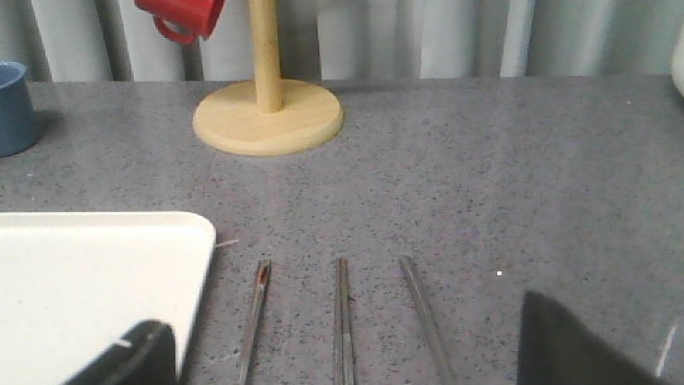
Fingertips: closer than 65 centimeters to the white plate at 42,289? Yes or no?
Yes.

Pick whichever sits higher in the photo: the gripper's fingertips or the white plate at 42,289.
The white plate at 42,289.

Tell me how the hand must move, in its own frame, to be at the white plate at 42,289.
Left 20.3 centimeters, down 13.8 centimeters, forward 26.8 centimeters.

